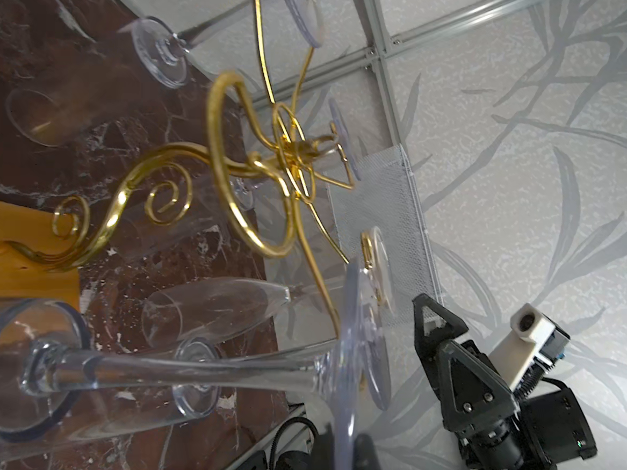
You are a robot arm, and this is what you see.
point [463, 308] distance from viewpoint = 76.6 centimetres
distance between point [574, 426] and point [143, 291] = 54.1 centimetres
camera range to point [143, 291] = 51.1 centimetres
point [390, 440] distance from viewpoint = 78.3 centimetres
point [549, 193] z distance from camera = 73.4 centimetres
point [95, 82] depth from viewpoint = 27.8 centimetres
